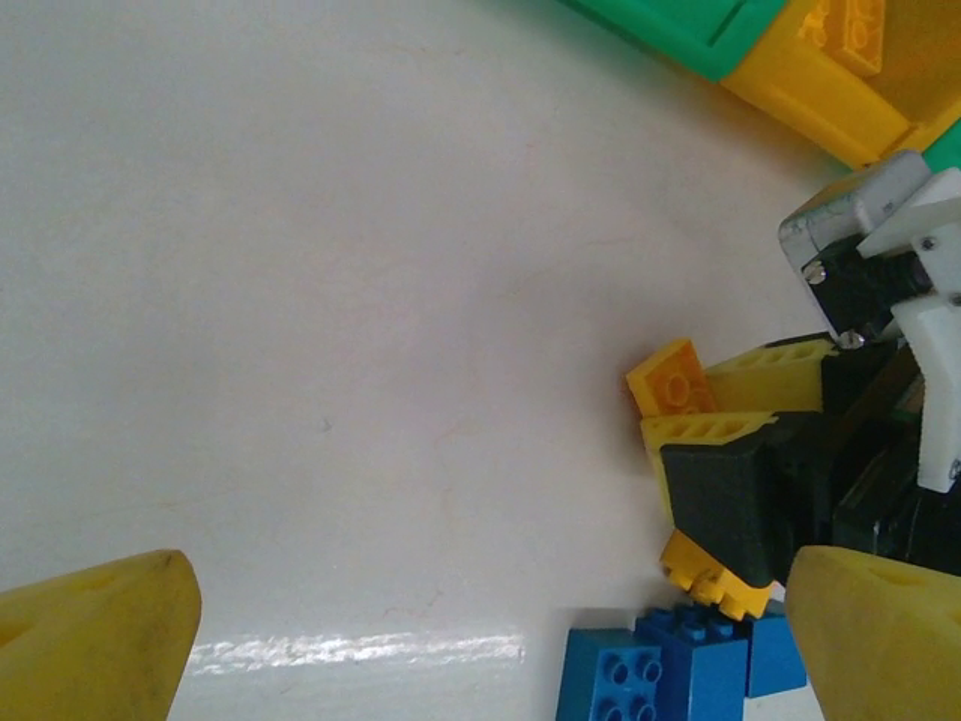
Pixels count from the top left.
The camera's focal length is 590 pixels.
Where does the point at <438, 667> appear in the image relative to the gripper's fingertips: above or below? The point at <438, 667> appears below the gripper's fingertips in the image.
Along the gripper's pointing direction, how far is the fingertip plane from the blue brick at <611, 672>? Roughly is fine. Looking down the gripper's axis, the fingertips are behind the blue brick at <611, 672> by 7 centimeters.
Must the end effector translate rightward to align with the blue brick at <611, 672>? Yes.
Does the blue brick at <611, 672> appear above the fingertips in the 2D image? No.
